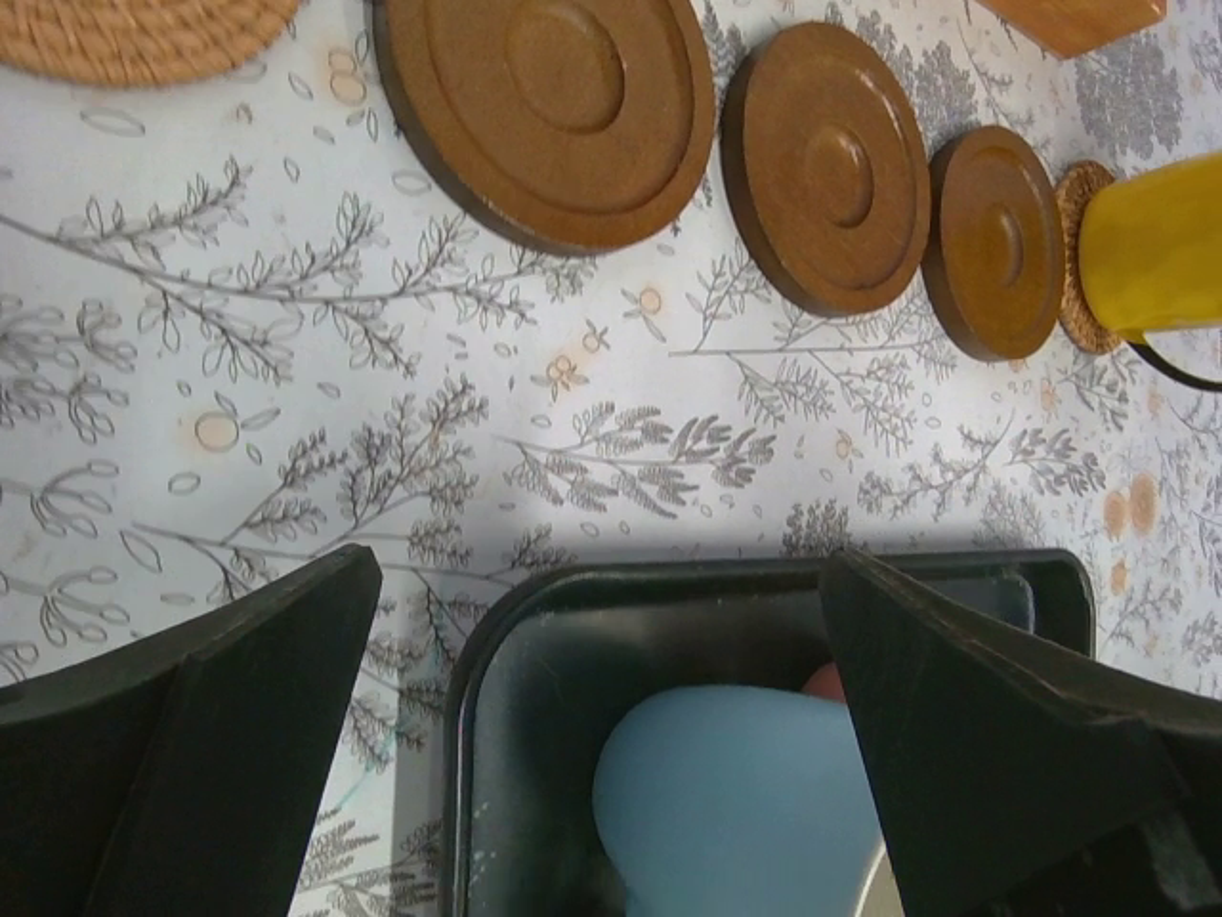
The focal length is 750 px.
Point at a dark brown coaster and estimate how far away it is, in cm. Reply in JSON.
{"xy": [995, 258], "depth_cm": 34.7}
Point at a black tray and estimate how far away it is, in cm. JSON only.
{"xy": [583, 640], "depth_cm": 22.7}
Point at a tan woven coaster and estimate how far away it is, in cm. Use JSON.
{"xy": [104, 42], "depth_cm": 15.4}
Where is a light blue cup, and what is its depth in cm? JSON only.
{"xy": [732, 791], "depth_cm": 17.7}
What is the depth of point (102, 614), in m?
0.159
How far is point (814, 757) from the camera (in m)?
0.170
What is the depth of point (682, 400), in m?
0.250
